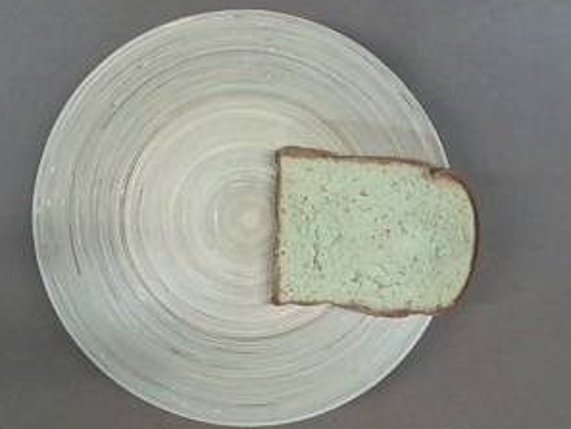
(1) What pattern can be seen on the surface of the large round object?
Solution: Concentric rings
(2) What's the depth to the plate at x=173, y=239 in m?
Solution: I'd say 0.564 m.
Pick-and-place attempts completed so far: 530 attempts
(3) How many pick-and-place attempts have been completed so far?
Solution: So far, 530 attempts have been completed.
(4) How far away does the point at x=500, y=158 sit from the point where this was shot in m?
Solution: 0.558 m or so.
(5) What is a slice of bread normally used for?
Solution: Eating
(6) If you measured straight from the point at x=500, y=158 to the bread at x=373, y=231 with a ruler, what would you get in m?
Solution: The distance is about 0.118 m.
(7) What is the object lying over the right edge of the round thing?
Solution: A slice of bread
